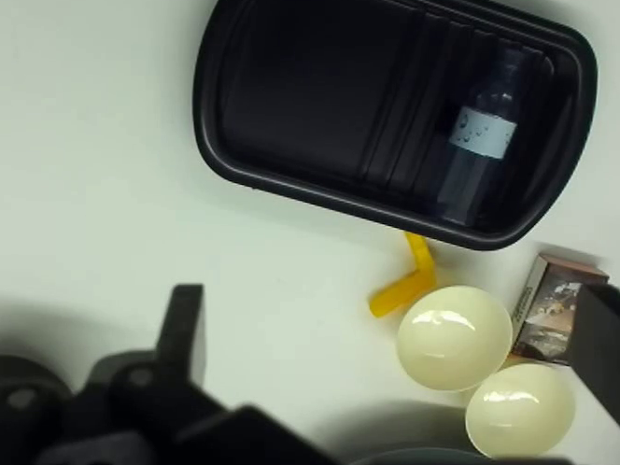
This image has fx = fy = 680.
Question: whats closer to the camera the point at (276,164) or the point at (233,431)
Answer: the point at (233,431)

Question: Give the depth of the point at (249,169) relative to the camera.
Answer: The depth is 43.9 centimeters.

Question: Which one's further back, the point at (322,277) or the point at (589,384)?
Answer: The point at (322,277) is the farther one.

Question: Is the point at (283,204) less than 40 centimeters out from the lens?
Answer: no

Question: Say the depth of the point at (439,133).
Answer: Its depth is about 47.5 centimeters.

